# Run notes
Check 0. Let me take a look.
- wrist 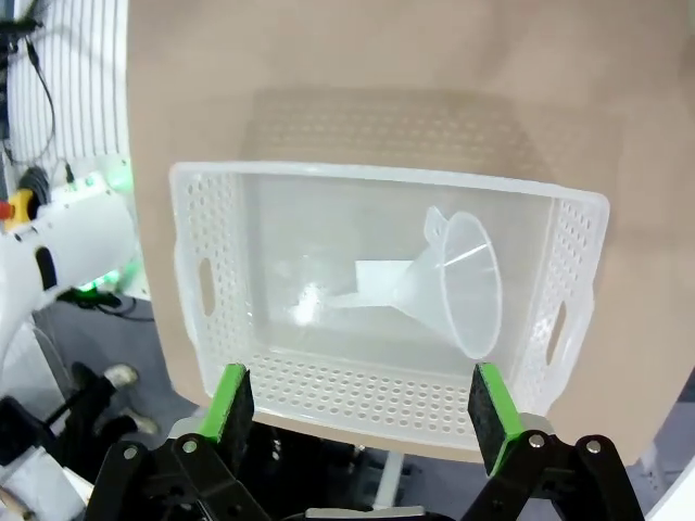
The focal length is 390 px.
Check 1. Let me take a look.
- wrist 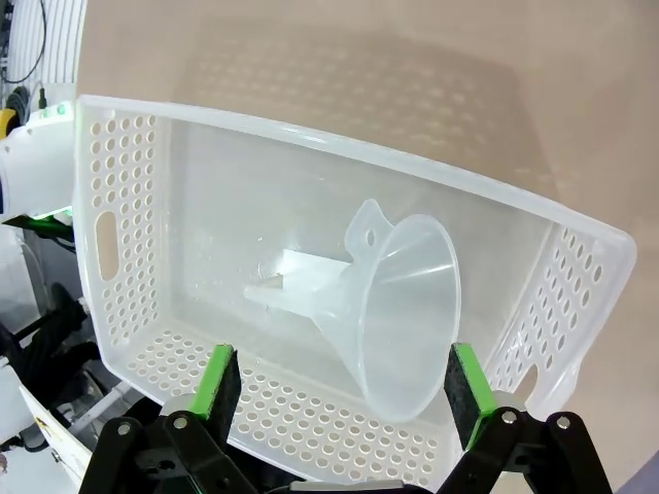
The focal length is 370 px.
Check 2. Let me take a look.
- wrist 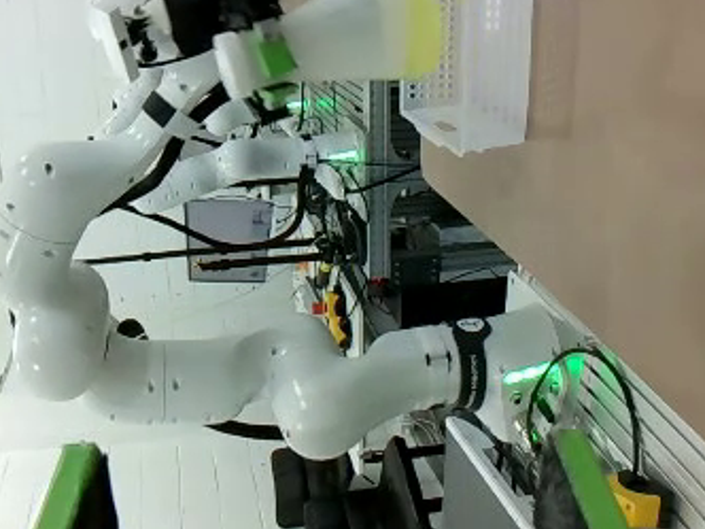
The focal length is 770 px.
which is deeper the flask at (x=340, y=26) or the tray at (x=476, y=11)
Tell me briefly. The tray is further away.
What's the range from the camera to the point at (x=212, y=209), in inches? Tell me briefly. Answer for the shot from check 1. That's 10.2 in.
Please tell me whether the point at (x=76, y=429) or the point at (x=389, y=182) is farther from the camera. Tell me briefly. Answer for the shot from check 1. The farther one is the point at (x=76, y=429).
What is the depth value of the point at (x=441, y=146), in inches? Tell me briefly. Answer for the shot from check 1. About 7.5 in.
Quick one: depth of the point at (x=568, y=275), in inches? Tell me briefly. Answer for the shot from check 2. About 28.5 in.
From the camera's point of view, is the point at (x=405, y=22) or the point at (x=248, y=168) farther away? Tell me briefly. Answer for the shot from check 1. the point at (x=248, y=168)
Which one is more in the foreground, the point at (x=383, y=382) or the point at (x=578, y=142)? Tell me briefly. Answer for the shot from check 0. The point at (x=578, y=142) is nearer the lens.
